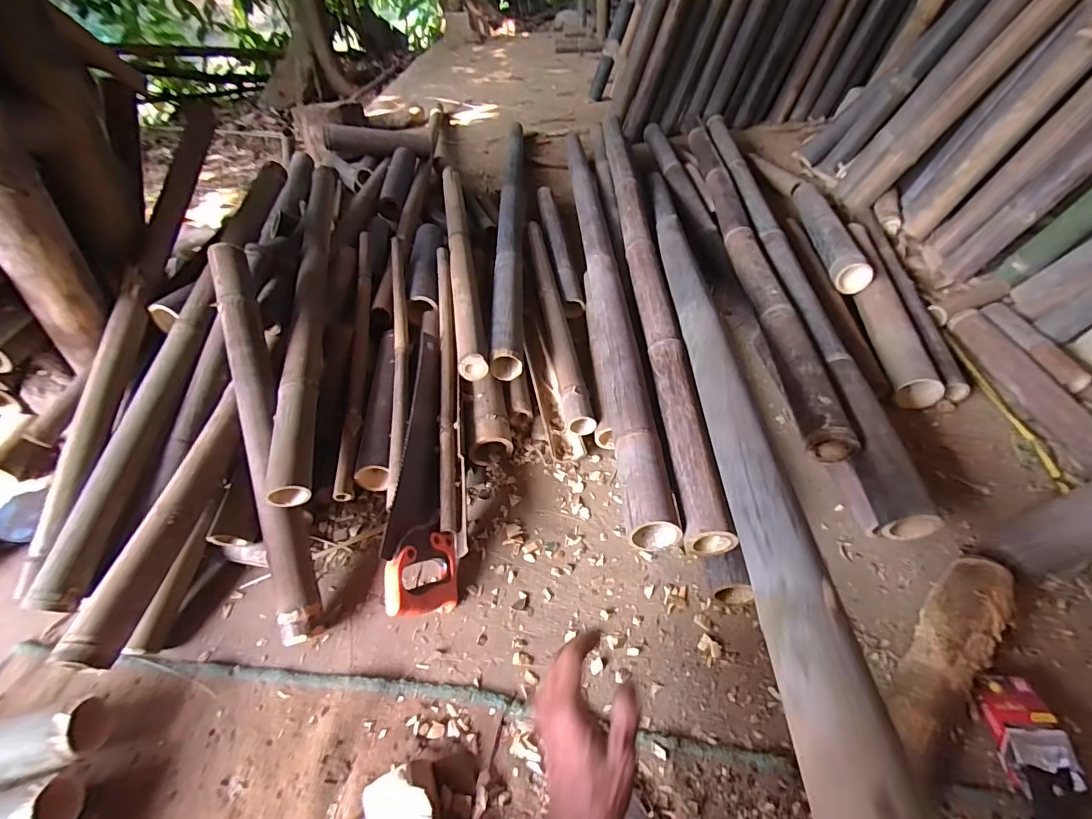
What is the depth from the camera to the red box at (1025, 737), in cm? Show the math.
Edges: (1007, 675), (1057, 795)
Actual span across the view ≈ 14.6 cm
Span in pixels = sqrt((1057 - 1007)^2 + (795 - 675)^2) = 130 px
Focal length ≈ 460 px
Depth = focal length * actual span / span in pixels = 460 * 14.6 / 130 = 51.7 cm
